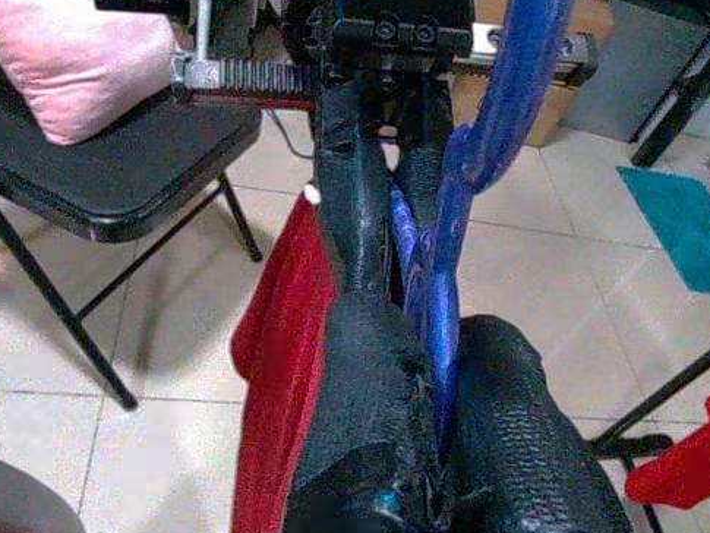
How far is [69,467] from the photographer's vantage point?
87.7cm

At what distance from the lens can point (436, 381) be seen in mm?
75

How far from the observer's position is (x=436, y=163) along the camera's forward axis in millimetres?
148

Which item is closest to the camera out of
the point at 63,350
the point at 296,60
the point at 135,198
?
the point at 296,60

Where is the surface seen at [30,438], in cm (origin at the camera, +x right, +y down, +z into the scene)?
(-48.4, 25.6, 89.4)

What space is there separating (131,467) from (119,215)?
384mm

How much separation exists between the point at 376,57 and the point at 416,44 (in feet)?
0.03

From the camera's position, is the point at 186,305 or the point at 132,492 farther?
the point at 186,305

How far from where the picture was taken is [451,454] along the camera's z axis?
0.07 m

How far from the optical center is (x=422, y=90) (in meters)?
0.15

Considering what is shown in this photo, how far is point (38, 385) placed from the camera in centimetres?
94.5

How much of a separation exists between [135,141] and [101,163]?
0.205 feet

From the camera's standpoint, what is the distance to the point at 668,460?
0.78 m

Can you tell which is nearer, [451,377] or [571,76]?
[451,377]

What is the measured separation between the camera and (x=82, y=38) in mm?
754

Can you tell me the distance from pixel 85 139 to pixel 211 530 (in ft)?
1.90

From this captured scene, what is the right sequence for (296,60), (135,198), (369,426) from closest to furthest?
(369,426), (296,60), (135,198)

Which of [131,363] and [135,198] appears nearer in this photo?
[135,198]

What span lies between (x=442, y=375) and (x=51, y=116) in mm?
852

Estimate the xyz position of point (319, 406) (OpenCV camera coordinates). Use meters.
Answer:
(-0.004, 0.016, 0.069)

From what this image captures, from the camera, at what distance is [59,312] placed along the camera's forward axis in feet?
2.74

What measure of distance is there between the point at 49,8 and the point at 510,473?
0.83 metres

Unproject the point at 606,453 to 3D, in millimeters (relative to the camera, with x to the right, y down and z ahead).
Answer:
(430, 319, 988)
